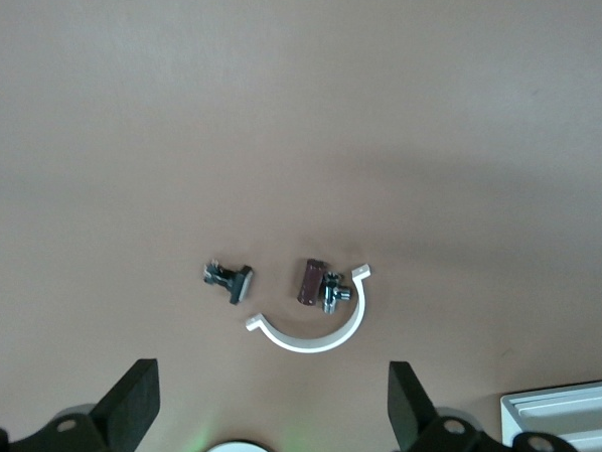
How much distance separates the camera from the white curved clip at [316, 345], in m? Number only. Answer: 0.583
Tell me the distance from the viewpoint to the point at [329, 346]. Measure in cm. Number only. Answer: 57.4
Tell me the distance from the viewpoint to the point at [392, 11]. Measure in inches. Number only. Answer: 18.3
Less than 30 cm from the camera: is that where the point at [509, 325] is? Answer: no
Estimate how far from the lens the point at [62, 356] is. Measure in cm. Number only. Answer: 61.5
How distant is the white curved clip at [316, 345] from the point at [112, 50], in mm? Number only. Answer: 483
